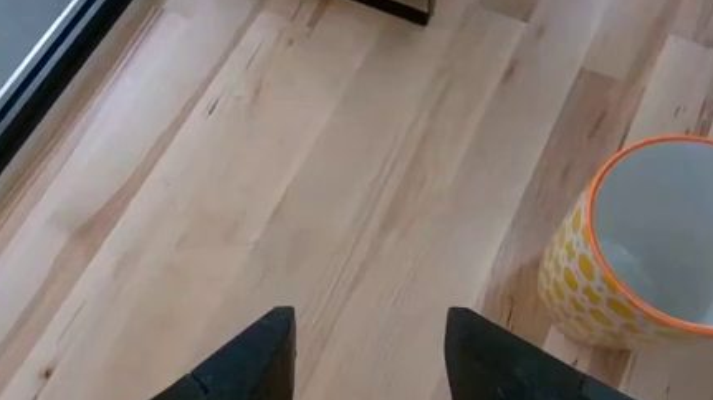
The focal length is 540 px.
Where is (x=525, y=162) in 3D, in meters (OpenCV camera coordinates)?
(0.106, -0.023, 0.347)

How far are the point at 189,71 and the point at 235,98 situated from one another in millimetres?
42

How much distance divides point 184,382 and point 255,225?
26.9 centimetres

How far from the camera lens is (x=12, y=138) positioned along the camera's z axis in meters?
0.36

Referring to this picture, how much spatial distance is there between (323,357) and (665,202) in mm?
194

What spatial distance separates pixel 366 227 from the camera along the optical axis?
0.33 meters

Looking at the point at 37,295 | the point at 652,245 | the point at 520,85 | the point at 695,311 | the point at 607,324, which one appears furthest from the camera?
the point at 520,85

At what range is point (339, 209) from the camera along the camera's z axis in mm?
338

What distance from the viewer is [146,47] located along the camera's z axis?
39.1 centimetres

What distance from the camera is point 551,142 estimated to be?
352 millimetres

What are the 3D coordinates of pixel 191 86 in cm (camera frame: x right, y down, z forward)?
(-11.7, -7.9, 37.7)

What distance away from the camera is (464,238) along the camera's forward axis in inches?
12.91

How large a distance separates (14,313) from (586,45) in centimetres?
41.3

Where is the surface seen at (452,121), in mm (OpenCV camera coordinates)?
(62, -51, 360)

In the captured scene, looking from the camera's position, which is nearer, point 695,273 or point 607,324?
point 607,324

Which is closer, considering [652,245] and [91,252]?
[652,245]

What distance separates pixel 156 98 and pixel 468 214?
8.96 inches

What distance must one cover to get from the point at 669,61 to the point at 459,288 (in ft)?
0.70

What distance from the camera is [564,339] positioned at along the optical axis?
0.993ft

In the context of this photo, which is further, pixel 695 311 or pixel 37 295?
pixel 37 295

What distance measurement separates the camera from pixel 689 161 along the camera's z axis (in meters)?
0.24

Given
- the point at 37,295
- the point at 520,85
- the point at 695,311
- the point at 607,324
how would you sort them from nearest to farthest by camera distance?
the point at 607,324
the point at 695,311
the point at 37,295
the point at 520,85

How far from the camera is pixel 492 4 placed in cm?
39.8
